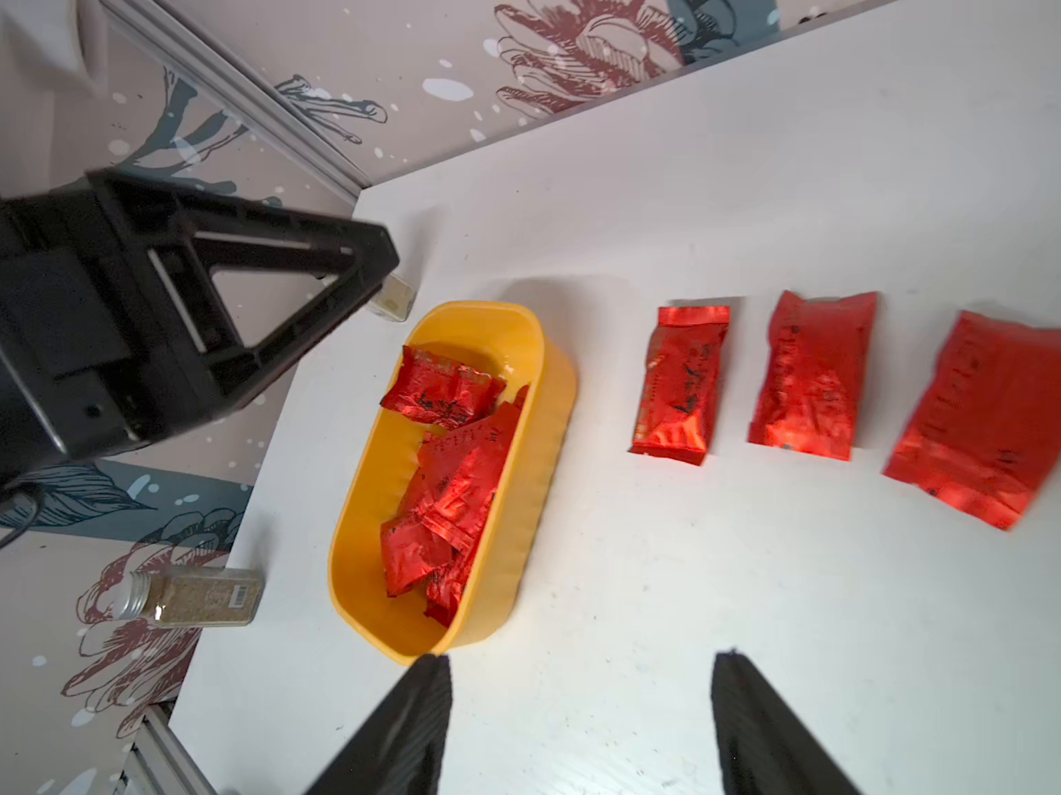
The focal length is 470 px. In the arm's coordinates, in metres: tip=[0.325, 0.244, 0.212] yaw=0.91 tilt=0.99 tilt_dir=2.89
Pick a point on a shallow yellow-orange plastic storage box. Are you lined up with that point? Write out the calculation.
Shallow yellow-orange plastic storage box: at (556, 403)
Going straight down, the gripper lands at: (768, 648)
Offset right in the picture ≈ -0.120 m
Offset up in the picture ≈ 0.149 m
Picture right, in the arm's axes = (cos(yaw), sin(yaw)) = (cos(0.91), sin(0.91)) = (0.614, 0.790)
Picture up, in the arm's axes = (-sin(yaw), cos(yaw)) = (-0.790, 0.614)
Move = offset right × picture right + offset up × picture up = -0.120 × (0.614, 0.790) + 0.149 × (-0.790, 0.614) = (-0.191, -0.003) m
Target = tip + move = (0.325, 0.244) + (-0.191, -0.003) = (0.134, 0.241) m
Length of the move = √((-0.191)² + (-0.003)²) = 0.191 m
Lined up (within 0.02 m)? 0.191 ≥ 0.02, so no
